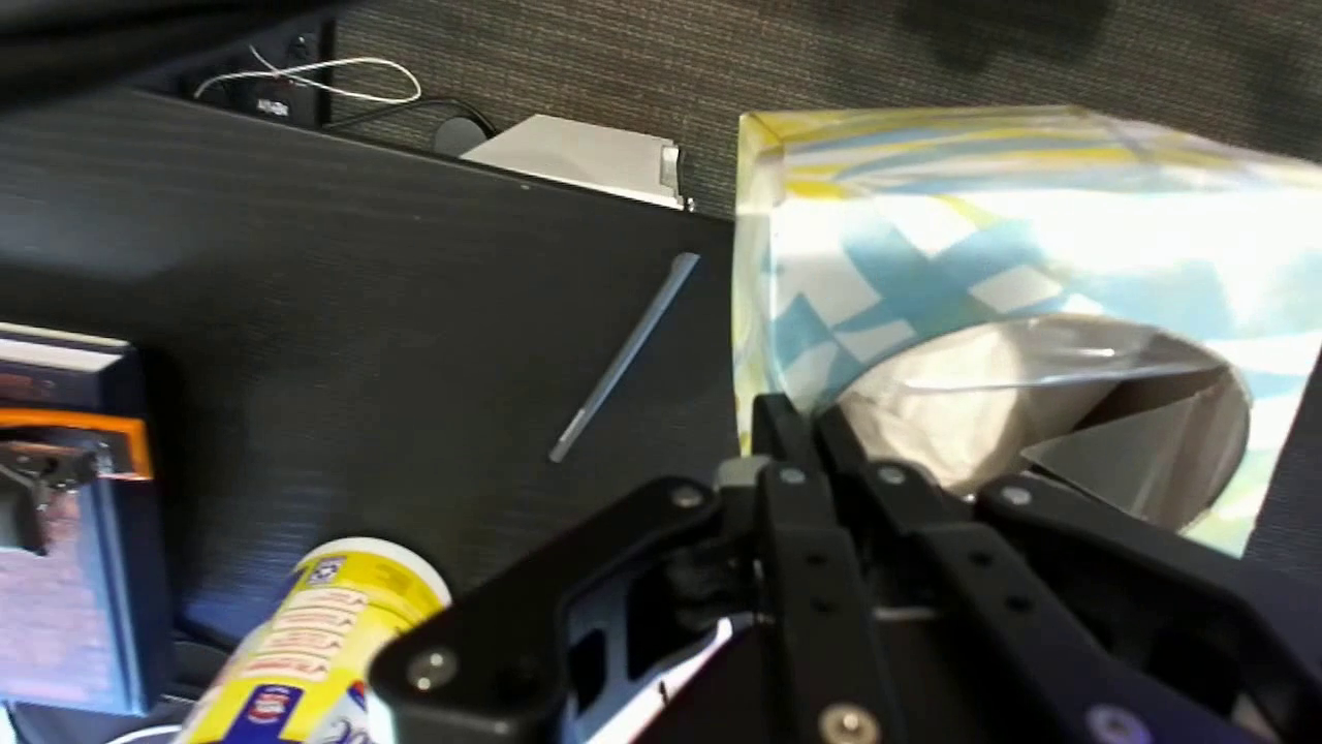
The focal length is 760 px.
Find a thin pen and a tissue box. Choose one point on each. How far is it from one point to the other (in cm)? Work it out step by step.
Thin pen: pixel (625, 357), depth ≈ 43.4 cm
Tissue box: pixel (930, 243), depth ≈ 14.8 cm
Gap across the image ≈ 7.6 cm
Depth gap = 43.4 − 14.8 = 28.6 cm
Distance = √(gap across the image² + depth gap²) = √(7.6² + 28.6²) = 29.6 cm
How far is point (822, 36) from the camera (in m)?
1.025
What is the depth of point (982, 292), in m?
0.151
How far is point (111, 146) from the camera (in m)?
0.390
